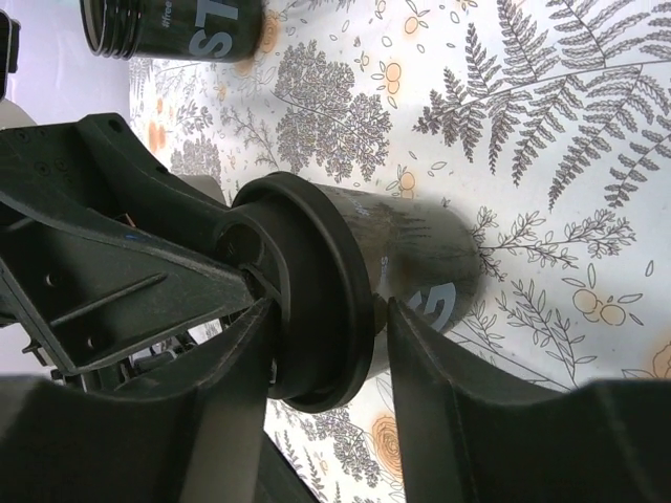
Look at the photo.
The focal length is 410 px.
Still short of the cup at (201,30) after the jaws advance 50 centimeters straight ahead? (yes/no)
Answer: no
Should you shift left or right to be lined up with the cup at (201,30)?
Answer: left
